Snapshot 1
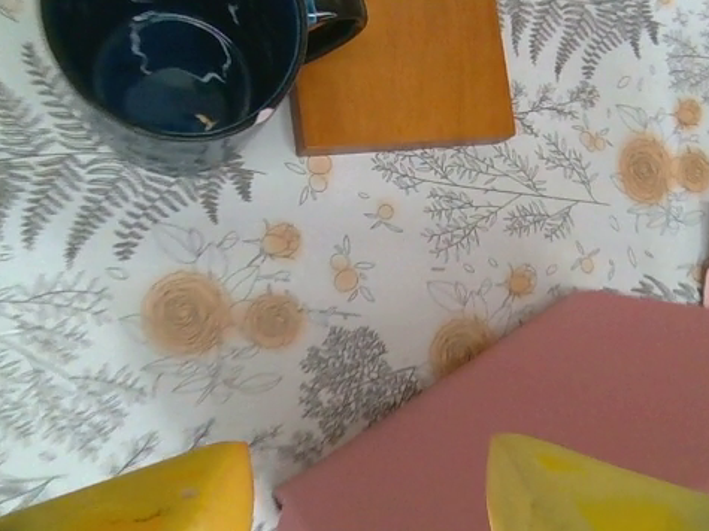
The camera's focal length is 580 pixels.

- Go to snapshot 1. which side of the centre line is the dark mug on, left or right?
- Left
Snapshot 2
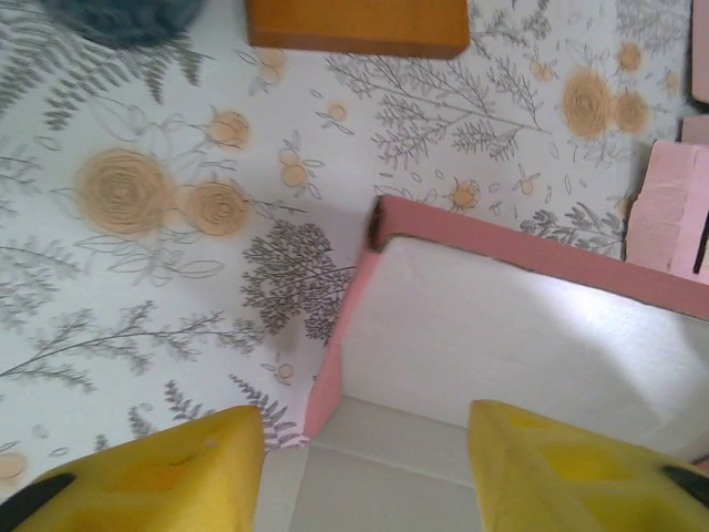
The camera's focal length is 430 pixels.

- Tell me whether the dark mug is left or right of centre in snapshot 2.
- Left
